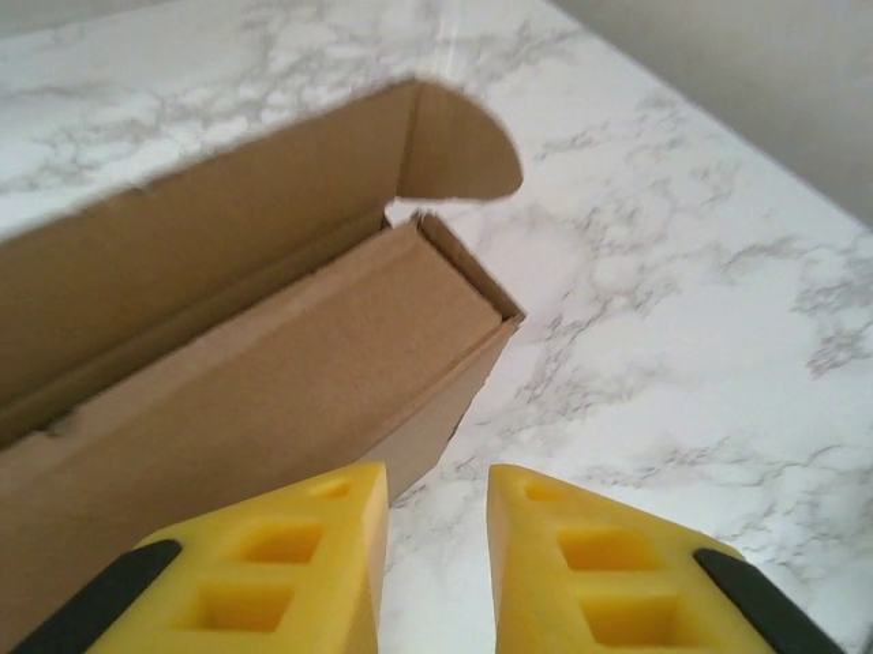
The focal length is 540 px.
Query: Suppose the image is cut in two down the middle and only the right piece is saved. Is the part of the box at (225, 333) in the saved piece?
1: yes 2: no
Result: 2: no
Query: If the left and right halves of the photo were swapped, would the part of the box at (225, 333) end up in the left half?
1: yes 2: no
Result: 2: no
